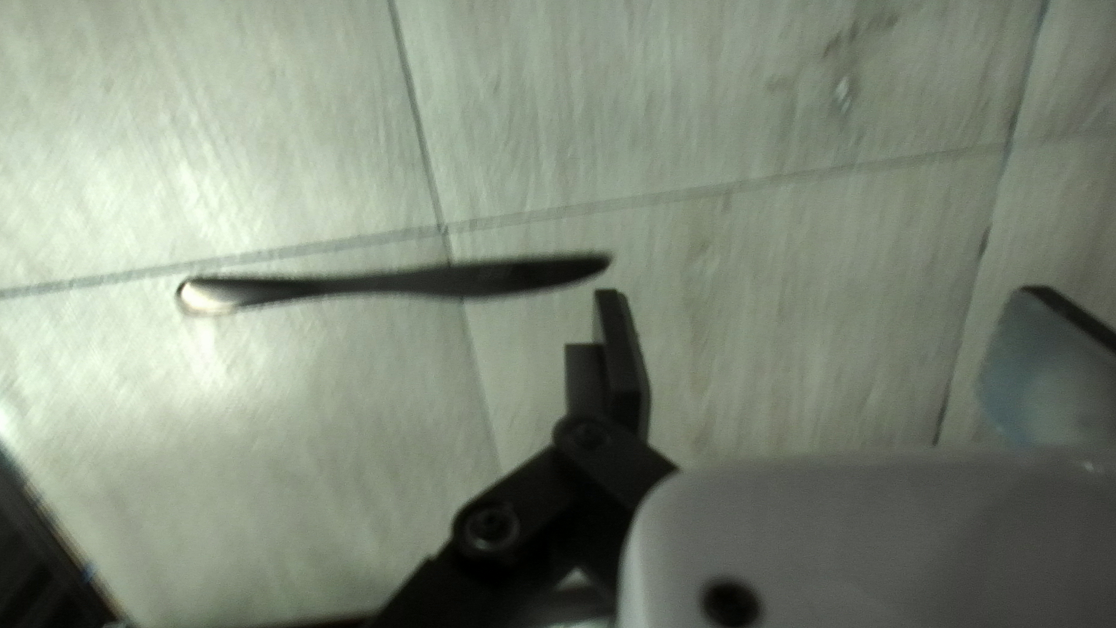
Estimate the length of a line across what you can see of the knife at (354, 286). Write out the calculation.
True size ≈ 24.2 cm
Opposite edges: (175, 297), (601, 272)
Size in the image = √((601 - 175)² + (297 - 272)²) = 427 px
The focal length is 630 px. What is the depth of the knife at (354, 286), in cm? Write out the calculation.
Distance from the camera = focal length × true size / size in the image = 630 × 24.2 / 427 = 35.7 cm
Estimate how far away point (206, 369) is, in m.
0.380
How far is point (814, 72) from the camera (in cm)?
31.0
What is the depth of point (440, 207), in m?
0.336
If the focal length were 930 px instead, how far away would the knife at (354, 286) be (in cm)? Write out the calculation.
Distance from the camera = focal length × true size / size in the image = 930 × 24.2 / 427 = 52.7 cm
